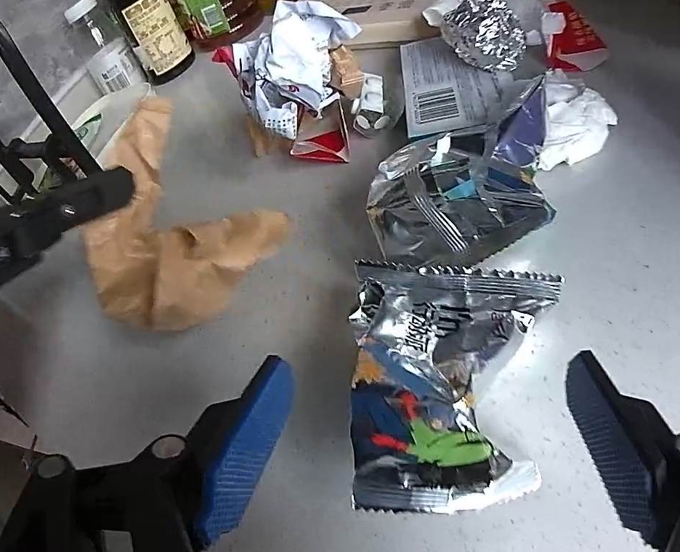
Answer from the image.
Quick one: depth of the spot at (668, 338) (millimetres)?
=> 138 millimetres
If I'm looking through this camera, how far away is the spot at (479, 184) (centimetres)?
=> 15 centimetres
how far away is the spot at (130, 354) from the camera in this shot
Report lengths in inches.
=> 9 inches
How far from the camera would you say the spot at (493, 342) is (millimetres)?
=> 132 millimetres
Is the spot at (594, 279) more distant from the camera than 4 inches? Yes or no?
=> yes
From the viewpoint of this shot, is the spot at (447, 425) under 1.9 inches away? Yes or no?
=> no
